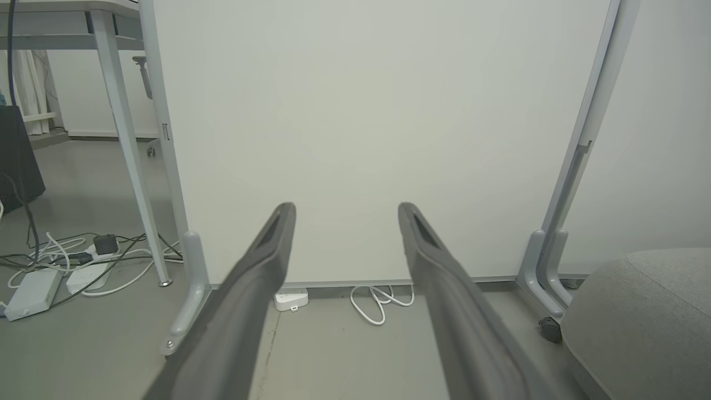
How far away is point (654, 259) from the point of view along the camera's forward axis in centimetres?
46.9

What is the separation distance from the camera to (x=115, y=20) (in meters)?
0.667

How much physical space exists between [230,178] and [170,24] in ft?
1.085

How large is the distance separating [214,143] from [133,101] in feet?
8.764

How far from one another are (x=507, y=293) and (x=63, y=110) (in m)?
3.907

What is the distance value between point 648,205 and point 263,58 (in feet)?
3.813

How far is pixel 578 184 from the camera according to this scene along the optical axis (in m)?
0.737

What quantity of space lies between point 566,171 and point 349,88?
2.043 feet

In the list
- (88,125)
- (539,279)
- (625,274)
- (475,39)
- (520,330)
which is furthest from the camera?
(88,125)

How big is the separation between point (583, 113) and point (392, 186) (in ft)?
1.688

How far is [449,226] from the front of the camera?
2.446 ft

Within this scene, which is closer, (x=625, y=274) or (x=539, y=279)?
(x=625, y=274)

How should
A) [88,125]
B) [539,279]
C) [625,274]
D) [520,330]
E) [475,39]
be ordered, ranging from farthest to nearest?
[88,125] > [539,279] > [520,330] > [475,39] > [625,274]

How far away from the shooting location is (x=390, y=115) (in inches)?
24.48

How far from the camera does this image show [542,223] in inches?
30.43

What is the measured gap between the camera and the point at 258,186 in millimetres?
653

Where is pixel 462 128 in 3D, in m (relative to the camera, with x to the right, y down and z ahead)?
(0.256, -0.148, 0.648)

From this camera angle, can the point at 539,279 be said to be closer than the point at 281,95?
No

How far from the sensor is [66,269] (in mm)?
813

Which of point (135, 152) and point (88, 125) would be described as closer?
point (135, 152)

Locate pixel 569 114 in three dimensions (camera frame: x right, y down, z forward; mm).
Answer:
(531, -189, 661)

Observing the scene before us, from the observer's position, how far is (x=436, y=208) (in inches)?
28.37

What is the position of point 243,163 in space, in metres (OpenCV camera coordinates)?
(-0.263, -0.062, 0.629)
